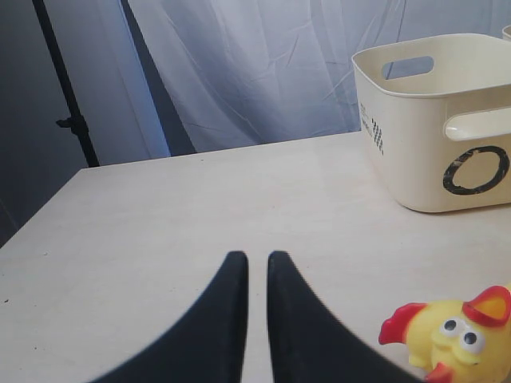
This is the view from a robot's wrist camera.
Exercise: find the lateral displacement from the fingertips to the tubed chicken.
a: right: 11.6cm
b: left: 11.6cm
a
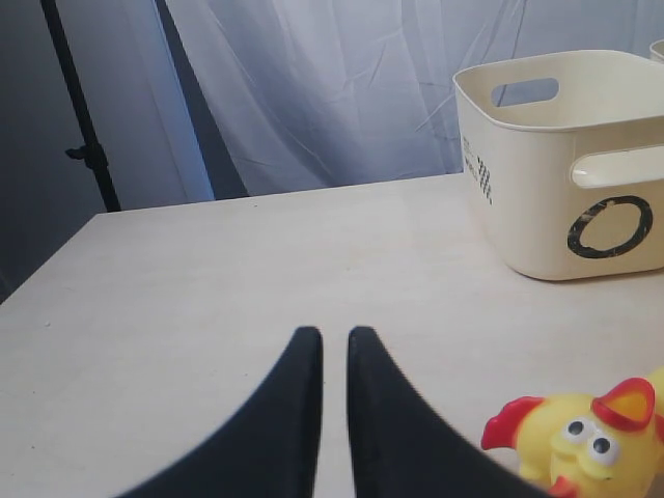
Exercise: find the lateral displacement from the fingertips to the tubed chicken.
a: left: 11.2cm
b: right: 11.2cm
b
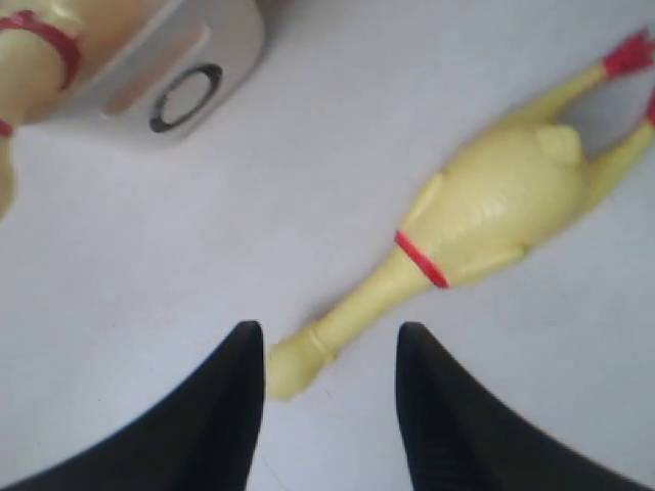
Exercise: find the lateral displacement from the fingertips to the leg at (632, 56).
a: right: 20.7cm
b: left: 20.7cm
a
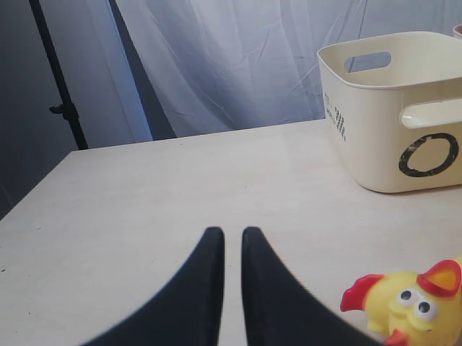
Exercise: find the lateral displacement from the fingertips to the tubed chicken.
a: left: 11.6cm
b: right: 11.6cm
b
